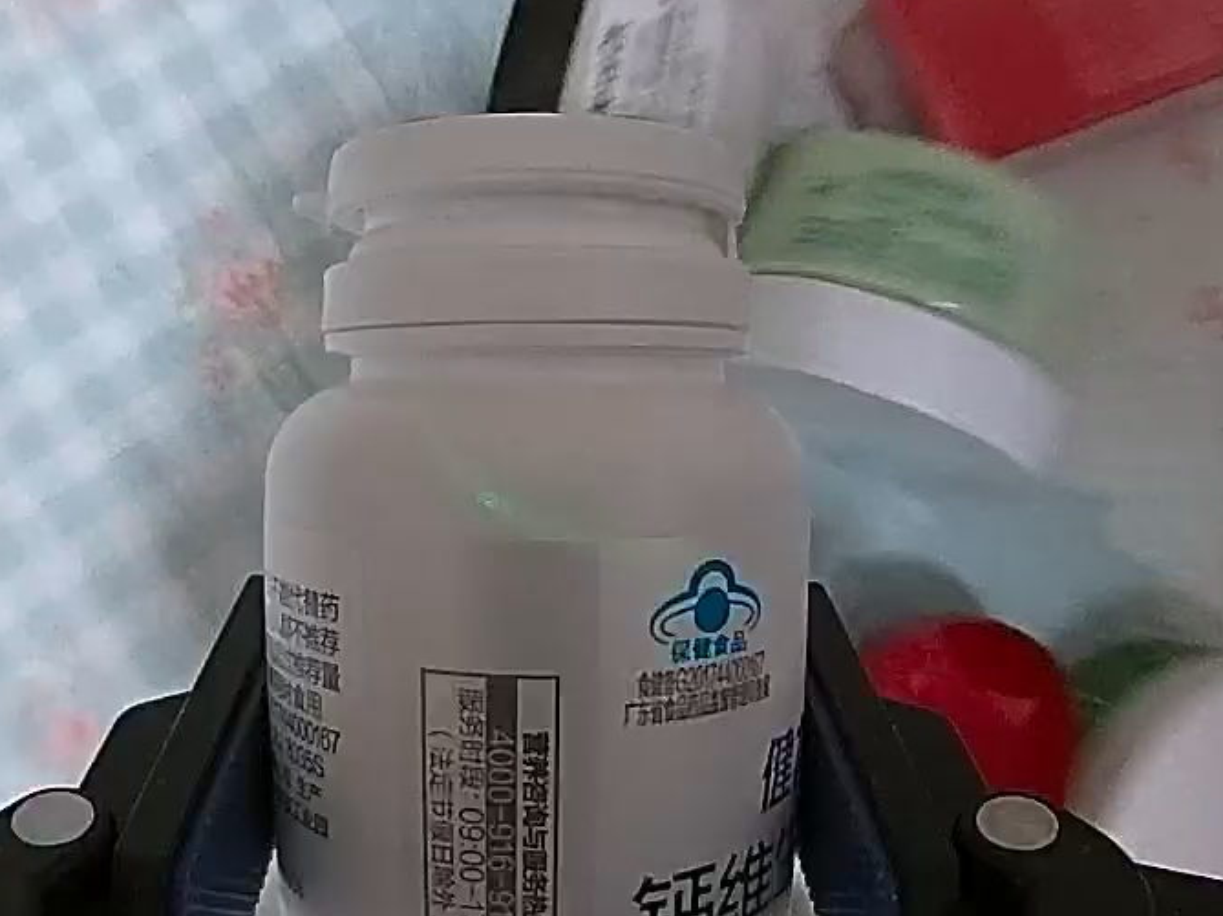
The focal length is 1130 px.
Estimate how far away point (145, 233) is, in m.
0.28
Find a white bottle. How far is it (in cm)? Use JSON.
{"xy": [531, 670], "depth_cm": 8.7}
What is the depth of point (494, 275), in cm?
9.3
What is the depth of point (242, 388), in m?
0.28
